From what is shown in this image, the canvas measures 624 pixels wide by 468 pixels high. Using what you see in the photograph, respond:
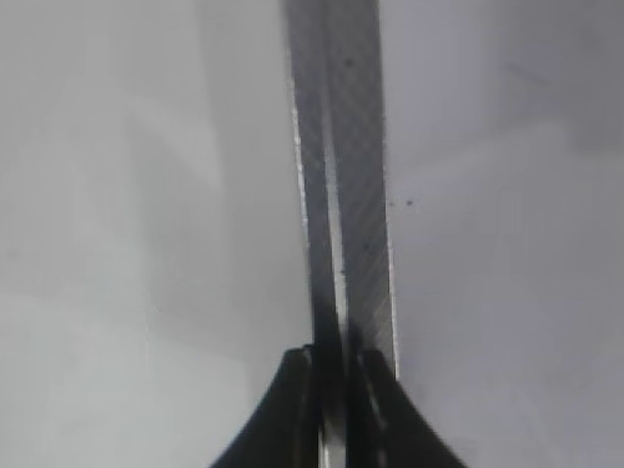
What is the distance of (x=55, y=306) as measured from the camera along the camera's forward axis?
7.11 inches

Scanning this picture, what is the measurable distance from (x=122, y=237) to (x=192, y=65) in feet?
0.171

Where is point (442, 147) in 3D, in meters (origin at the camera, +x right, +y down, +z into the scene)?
(0.035, -0.023, 0.165)

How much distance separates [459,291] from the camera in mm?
175

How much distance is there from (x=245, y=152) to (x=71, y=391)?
91 mm

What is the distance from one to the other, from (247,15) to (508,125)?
2.93 inches

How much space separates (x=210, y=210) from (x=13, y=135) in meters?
0.055

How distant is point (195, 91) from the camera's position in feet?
0.537

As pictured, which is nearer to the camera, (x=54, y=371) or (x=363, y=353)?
(x=363, y=353)

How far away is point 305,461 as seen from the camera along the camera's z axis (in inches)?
3.19

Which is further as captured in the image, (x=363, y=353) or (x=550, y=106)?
(x=550, y=106)

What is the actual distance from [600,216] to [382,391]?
0.346 ft

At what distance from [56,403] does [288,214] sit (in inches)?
3.66

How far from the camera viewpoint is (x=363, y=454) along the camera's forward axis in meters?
0.087

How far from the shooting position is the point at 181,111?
16.5cm

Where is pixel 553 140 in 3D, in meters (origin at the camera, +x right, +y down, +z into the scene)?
(0.065, -0.025, 0.165)

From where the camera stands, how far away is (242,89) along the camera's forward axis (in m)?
0.162

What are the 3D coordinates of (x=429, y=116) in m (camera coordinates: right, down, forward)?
(0.031, -0.031, 0.163)

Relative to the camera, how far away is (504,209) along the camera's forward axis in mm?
170

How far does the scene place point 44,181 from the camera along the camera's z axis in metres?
0.170

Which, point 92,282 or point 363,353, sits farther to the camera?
point 92,282
